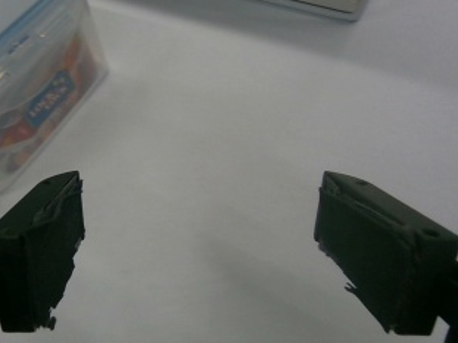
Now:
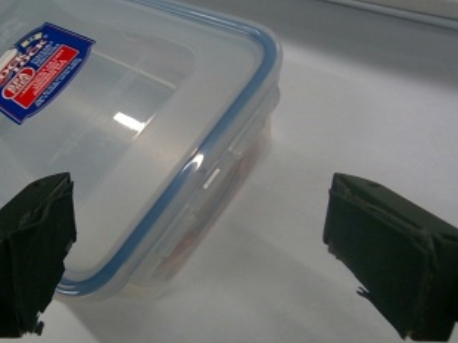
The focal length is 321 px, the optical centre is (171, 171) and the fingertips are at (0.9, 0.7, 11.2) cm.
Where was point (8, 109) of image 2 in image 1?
out of view
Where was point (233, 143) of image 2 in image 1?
[41, 27]
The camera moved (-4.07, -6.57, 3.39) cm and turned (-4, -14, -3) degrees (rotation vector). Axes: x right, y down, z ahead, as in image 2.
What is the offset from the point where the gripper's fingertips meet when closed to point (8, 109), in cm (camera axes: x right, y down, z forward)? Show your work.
Same point in image 1: out of view, so can't triangulate
Depth ~ 14.9 cm
Right of the camera = (x - centre x) * depth / focal length = (8 - 171) * 14.9 / 321 = -7.6 cm
Down from the camera = (y - centre y) * depth / focal length = (109 - 171) * 14.9 / 321 = -2.9 cm
Offset = (right, down, depth) - fingertips = (-7.6, -2.9, 14.9) - (0.9, 0.7, 11.2) = (-8.5, -3.6, 3.7) cm
Would the fingertips close on that exact spot? no
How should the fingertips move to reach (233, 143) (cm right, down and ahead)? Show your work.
Same point in image 1: (41, 27)
Lens distortion: small
Corrected for the turn = (41, 27) rotated by (4, 14, 3) degrees = (131, 5)
Disparity in y = 5 - 143 = -138 px
Pixels from centre = 5 - 171 = -166 px
Depth = (focal length * move down - pixels from centre * move ahead) / disparity = (321 * (-6.57) - (-166) * 3.39) / (-138) = (-2108.97 - (-562.74)) / (-138) = -1546.23 / (-138) = 11.2 cm
Right of the camera = (x - centre x) * depth / focal length = (233 - 171) * 11.2 / 321 = 2.2 cm
Down from the camera = (y - centre y) * depth / focal length = (143 - 171) * 11.2 / 321 = -1.0 cm
Offset = (right, down, depth) - fingertips = (2.2, -1.0, 11.2) - (0.9, 0.7, 11.2) = (1.3, -1.7, 0.0) cm
Would the fingertips close on that exact spot? maybe
